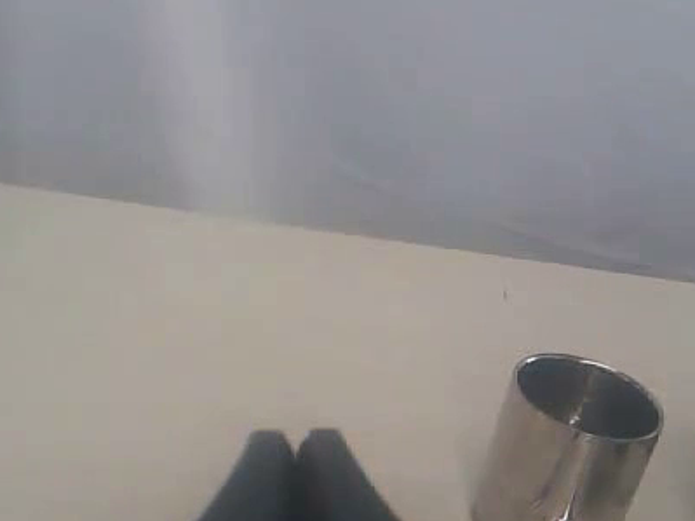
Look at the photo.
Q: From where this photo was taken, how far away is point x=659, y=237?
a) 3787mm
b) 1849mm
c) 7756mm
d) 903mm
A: d)
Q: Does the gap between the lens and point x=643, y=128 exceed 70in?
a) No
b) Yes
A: a)
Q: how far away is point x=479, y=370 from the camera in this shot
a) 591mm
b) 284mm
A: a)
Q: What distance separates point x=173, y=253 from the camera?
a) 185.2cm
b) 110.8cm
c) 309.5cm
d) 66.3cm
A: d)
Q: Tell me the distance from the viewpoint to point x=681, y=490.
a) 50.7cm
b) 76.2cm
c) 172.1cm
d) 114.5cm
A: a)
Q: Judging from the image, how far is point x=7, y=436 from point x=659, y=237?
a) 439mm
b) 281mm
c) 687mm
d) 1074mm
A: c)
